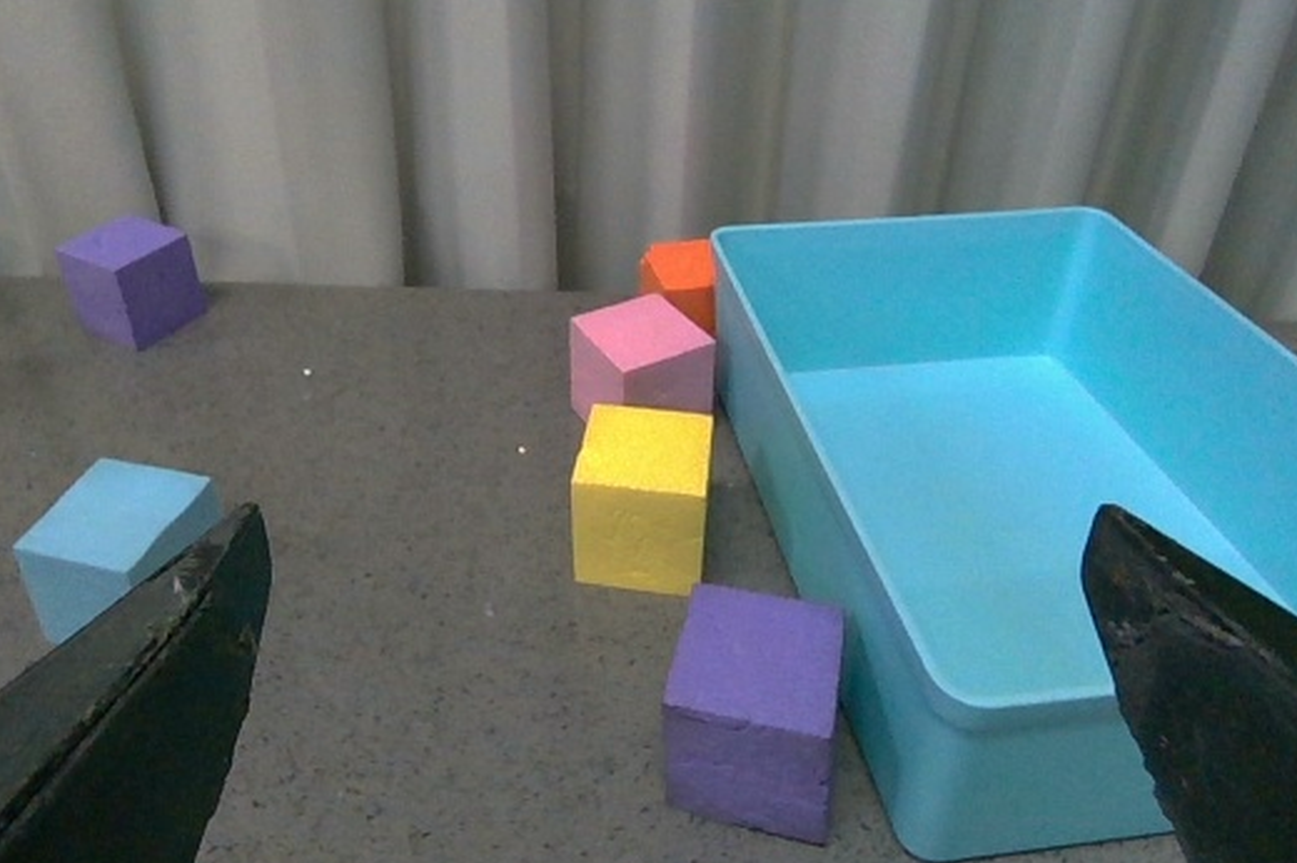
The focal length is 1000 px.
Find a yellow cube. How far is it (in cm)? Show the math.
Location: (642, 465)
Endpoints: (631, 587), (647, 409)
Apparent size = √((647 − 631)² + (587 − 409)²) = 179 px
Physical size ≈ 8.2 cm
Depth = focal length × physical size ÷ apparent size = 1000 × 8.2 ÷ 179 = 45.8 cm
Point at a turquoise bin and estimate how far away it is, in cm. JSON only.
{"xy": [949, 385], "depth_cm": 60.2}
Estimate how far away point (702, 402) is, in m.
0.551
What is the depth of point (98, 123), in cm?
65.8
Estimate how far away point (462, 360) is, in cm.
63.3
